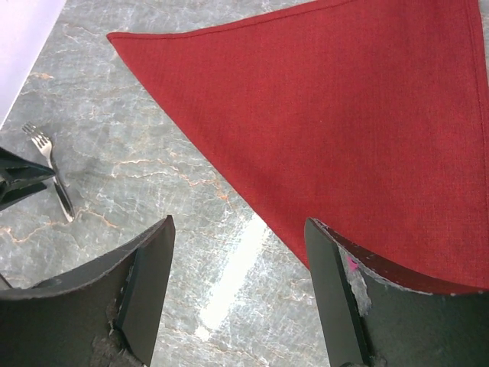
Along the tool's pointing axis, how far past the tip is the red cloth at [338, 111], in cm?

19.7

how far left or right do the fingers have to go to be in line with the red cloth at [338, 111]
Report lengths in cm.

11.1 right

